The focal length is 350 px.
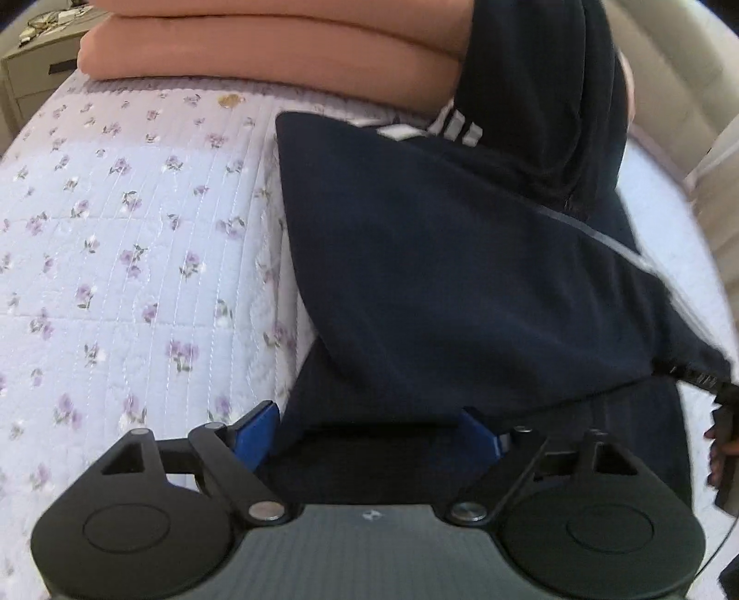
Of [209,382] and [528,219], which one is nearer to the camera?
[209,382]

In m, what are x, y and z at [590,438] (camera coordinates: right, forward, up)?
(0.066, 0.081, -0.034)

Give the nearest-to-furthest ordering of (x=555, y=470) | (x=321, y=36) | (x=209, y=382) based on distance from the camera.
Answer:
(x=555, y=470) → (x=209, y=382) → (x=321, y=36)

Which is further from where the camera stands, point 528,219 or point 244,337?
point 528,219

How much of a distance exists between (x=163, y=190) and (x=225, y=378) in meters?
0.132

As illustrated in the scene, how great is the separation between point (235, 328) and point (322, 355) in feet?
0.160

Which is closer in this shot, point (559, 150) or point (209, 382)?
point (209, 382)

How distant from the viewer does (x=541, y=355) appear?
212 millimetres

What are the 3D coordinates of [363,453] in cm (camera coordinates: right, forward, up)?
(-0.2, 15.7, -6.3)

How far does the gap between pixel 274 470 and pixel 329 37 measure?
0.304 metres

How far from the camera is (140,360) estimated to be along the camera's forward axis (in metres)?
0.144

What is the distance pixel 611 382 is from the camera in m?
0.236

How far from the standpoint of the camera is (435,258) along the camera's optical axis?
203mm

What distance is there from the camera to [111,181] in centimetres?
17.0

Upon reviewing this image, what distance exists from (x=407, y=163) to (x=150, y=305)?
18.6 centimetres

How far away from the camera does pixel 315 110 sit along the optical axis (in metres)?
0.248

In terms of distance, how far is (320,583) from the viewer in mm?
41

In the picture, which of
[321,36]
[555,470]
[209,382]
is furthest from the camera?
[321,36]

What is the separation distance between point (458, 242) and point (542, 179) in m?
0.106

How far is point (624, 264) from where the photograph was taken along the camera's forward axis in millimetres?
285

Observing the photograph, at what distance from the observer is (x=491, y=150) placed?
231mm

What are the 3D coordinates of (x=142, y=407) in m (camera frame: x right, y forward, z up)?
(-0.108, 0.136, -0.041)

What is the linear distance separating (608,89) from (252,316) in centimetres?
34.2
